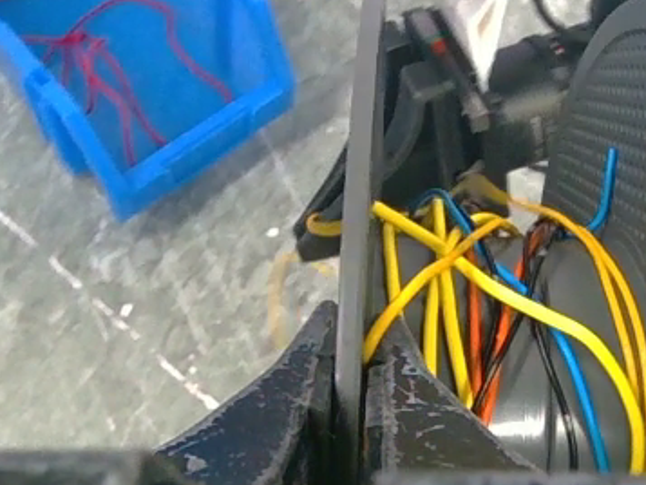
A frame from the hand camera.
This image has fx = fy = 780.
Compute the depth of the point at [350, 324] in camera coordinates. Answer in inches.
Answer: around 4.4 inches
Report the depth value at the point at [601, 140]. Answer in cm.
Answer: around 18.2 centimetres
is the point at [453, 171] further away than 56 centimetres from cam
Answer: no
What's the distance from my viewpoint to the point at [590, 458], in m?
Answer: around 0.148 metres
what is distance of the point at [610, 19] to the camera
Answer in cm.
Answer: around 18.3 centimetres
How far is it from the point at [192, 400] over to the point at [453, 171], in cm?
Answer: around 25.8 centimetres
